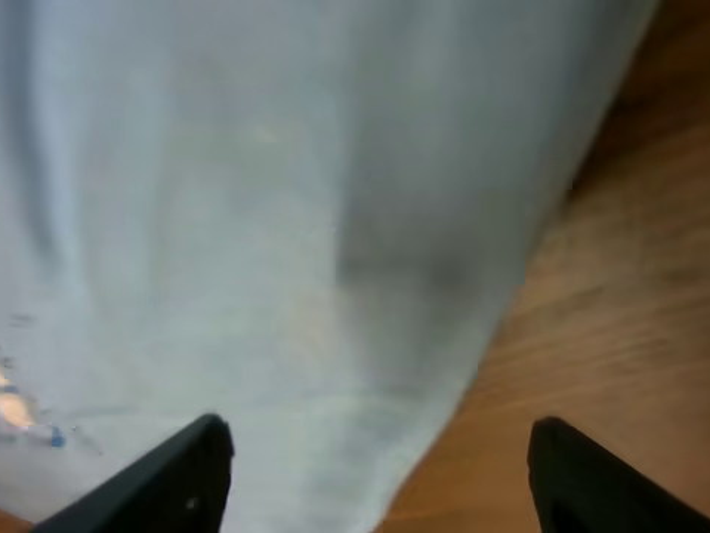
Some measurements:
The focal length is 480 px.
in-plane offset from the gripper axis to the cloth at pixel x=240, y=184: left by 4 cm and up by 4 cm
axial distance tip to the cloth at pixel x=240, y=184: 6 cm
